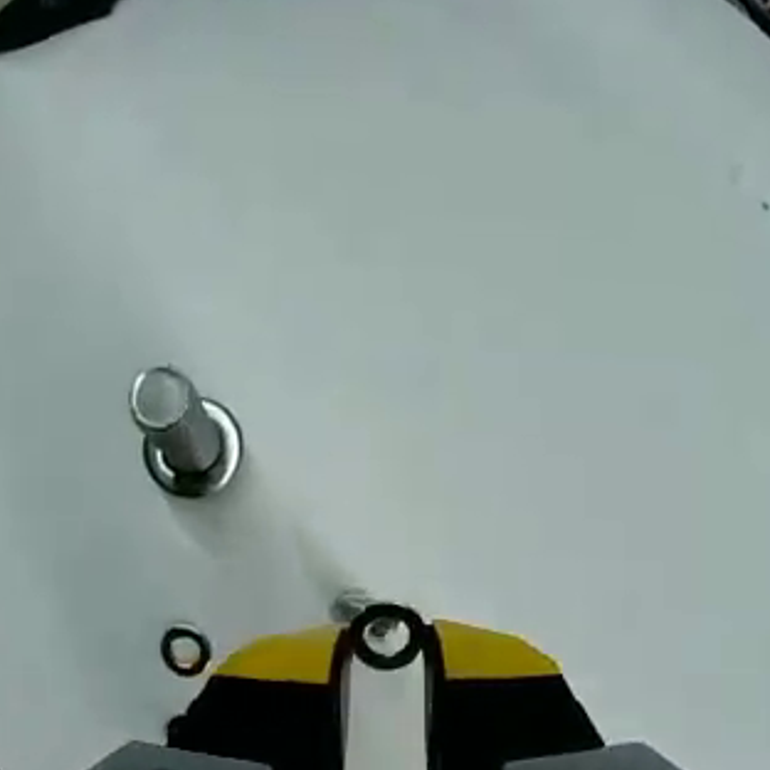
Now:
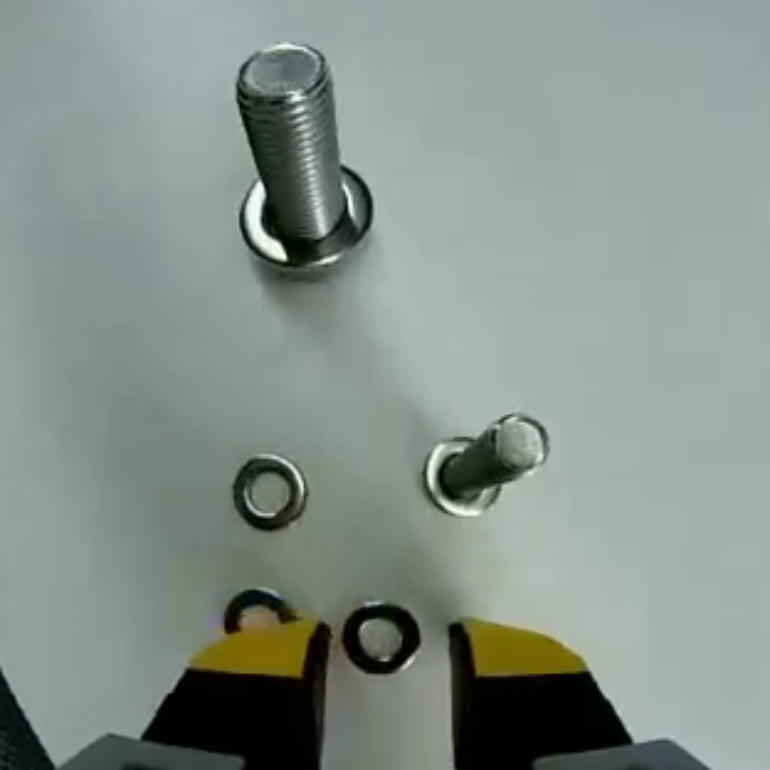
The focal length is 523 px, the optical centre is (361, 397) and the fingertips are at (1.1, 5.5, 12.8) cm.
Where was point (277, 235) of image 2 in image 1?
[169, 467]
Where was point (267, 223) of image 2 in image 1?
[163, 454]
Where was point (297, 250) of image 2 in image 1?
[186, 478]
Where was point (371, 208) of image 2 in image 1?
[242, 438]
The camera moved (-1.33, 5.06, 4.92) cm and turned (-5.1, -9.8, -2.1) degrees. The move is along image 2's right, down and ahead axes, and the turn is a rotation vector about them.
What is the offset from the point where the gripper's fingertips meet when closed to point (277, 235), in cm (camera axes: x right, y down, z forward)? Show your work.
Same point in image 1: (169, 467)
Lens distortion: small
Corrected for the turn = (169, 467) rotated by (5.1, 9.8, 2.1) degrees = (265, 413)
Shift in y = 413 − 235 = 178 px
Pixels from centre = 413 − 397 = 16 px
Depth = (focal length × move down − pixels from centre × move ahead) / shift = (523 × 5.06 − 16 × 4.92) / 178 = (2646.38 − 78.72) / 178 = 2567.66 / 178 = 14.4 cm
Right of the camera ≈ -2.4 cm
Down from the camera ≈ -4.7 cm
Offset = (right, down, depth) − fingertips = (-2.4, -4.7, 14.4) − (1.1, 5.5, 12.8) = (-3.5, -10.2, 1.6) cm
Between the fingers? no
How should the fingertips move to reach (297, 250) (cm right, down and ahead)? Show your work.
Same point in image 1: (186, 478)
Lens distortion: small
Corrected for the turn = (186, 478) rotated by (5.1, 9.8, 2.1) degrees = (280, 424)
Shift in y = 424 − 250 = 174 px
Pixels from centre = 424 − 397 = 27 px
Depth = (focal length × move down − pixels from centre × move ahead) / shift = (523 × 5.06 − 27 × 4.92) / 174 = (2646.38 − 132.84) / 174 = 2513.54 / 174 = 14.4 cm
Right of the camera ≈ -1.9 cm
Down from the camera ≈ -4.2 cm
Offset = (right, down, depth) − fingertips = (-1.9, -4.2, 14.4) − (1.1, 5.5, 12.8) = (-3.0, -9.7, 1.6) cm
Between the fingers? no
